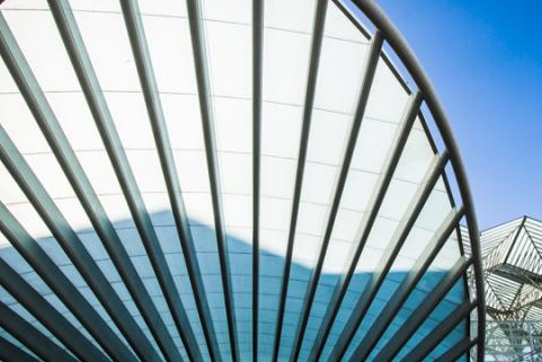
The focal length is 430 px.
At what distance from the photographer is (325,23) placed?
704cm

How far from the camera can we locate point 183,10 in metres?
7.48

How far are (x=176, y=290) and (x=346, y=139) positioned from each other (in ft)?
25.9

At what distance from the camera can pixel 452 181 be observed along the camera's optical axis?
34.0ft

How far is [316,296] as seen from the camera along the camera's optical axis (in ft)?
47.5

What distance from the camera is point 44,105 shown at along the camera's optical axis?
8.90 m

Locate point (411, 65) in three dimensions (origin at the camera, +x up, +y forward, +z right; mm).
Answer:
(1967, 7114, 2424)

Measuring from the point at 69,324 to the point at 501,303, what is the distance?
1722 inches

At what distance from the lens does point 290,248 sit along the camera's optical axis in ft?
37.2

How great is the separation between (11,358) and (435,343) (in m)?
13.2

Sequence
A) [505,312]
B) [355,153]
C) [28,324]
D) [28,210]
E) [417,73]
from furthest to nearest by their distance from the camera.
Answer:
[505,312], [28,324], [28,210], [355,153], [417,73]

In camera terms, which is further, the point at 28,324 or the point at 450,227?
the point at 28,324

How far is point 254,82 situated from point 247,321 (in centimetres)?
1167

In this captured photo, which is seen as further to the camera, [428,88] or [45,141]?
[45,141]

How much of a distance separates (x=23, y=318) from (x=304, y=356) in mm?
10923

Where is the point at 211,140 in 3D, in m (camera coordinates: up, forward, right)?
(0.82, 8.91, -1.15)

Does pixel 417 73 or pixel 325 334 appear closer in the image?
pixel 417 73

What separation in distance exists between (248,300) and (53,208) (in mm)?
7151

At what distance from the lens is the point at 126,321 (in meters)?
14.0

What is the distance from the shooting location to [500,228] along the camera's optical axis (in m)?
33.3

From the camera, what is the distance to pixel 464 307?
13.2 m

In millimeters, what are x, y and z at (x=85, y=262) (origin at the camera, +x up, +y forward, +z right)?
(-2069, 11888, -4679)

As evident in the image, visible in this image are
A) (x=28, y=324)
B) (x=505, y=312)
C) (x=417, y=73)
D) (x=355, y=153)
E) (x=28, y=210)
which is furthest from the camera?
(x=505, y=312)
